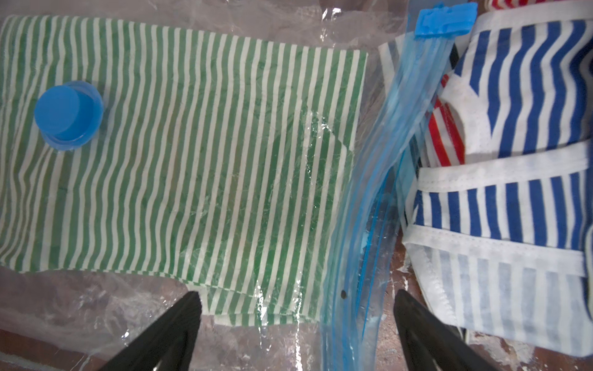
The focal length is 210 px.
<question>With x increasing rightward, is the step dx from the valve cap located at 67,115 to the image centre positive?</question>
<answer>yes</answer>
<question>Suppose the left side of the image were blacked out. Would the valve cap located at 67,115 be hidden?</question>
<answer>yes</answer>
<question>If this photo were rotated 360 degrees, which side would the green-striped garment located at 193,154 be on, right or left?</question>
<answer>left</answer>
